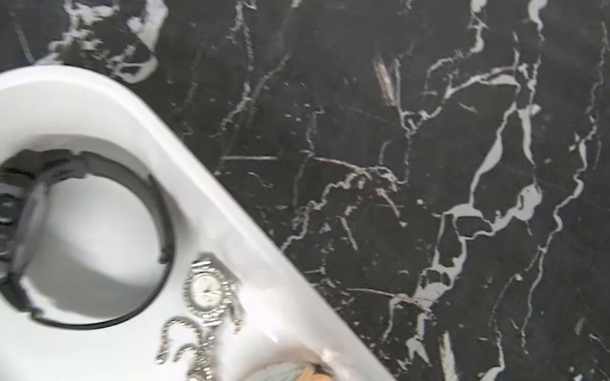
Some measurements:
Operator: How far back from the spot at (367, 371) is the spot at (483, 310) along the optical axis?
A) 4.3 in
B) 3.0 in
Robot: B)
